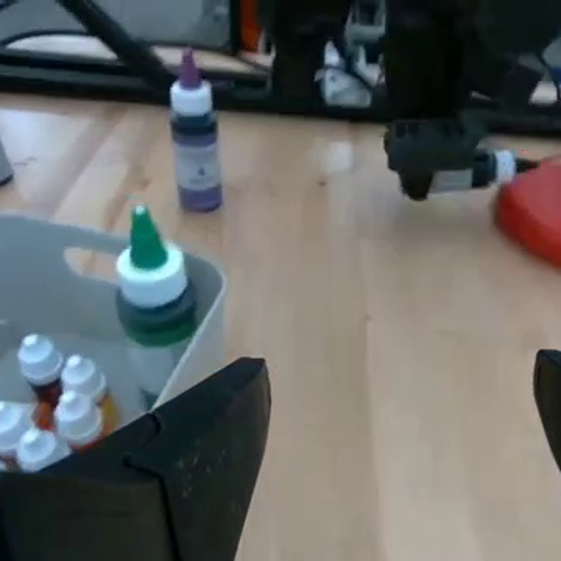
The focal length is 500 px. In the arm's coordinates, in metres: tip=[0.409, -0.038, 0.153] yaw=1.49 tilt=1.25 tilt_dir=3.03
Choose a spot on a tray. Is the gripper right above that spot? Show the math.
Tray: at (11, 256)
Spot straight below the gripper: below the picture
Offset right in the picture ≈ -0.180 m
Offset up in the picture ≈ 0.134 m
Picture right, in the arm's axes = (cos(yaw), sin(yaw)) = (cos(1.49), sin(1.49)) = (0.081, 0.997)
Picture up, in the arm's axes = (-sin(yaw), cos(yaw)) = (-0.997, 0.081)
Move = offset right · picture right + offset up · picture up = -0.180 · (0.081, 0.997) + 0.134 · (-0.997, 0.081) = (-0.148, -0.169) m
New position = tip + move = (0.409, -0.038) + (-0.148, -0.169) = (0.261, -0.207) m
Distance to move = √((-0.148)² + (-0.169)²) = 0.225 m
Lined up (within 0.02 m)? 0.225 ≥ 0.02, so no
